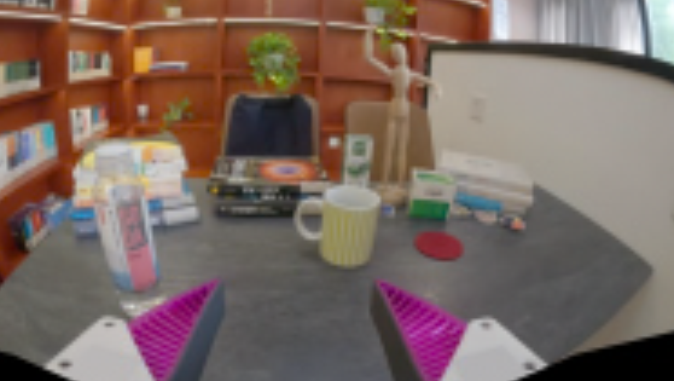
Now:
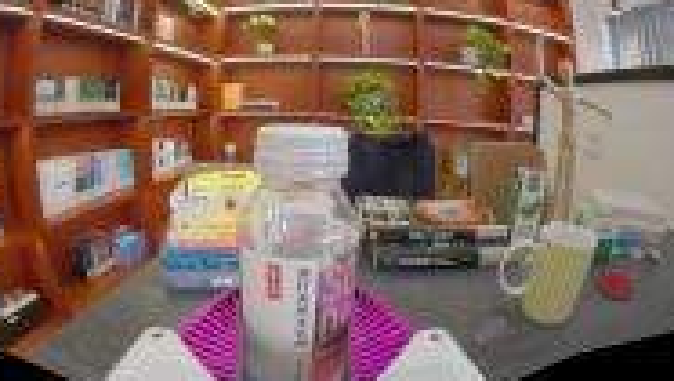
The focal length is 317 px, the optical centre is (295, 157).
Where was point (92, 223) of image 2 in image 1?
[25, 196]
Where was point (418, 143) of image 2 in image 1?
[294, 105]
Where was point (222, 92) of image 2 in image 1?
[134, 56]
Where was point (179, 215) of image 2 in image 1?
[79, 183]
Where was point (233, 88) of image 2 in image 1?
[144, 52]
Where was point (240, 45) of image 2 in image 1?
[151, 10]
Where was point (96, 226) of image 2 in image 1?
[28, 199]
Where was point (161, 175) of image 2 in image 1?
[80, 143]
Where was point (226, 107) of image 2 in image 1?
[138, 70]
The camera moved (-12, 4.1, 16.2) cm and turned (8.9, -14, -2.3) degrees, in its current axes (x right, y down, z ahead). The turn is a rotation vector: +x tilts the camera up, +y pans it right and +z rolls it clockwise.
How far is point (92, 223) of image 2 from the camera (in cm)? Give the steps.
Same point in image 1: (25, 196)
Lens distortion: too large to triangulate
Depth by eye ≈ 156.2 cm
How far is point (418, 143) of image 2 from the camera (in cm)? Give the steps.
Same point in image 1: (294, 105)
Lens distortion: too large to triangulate
Depth by eye ≈ 100.7 cm
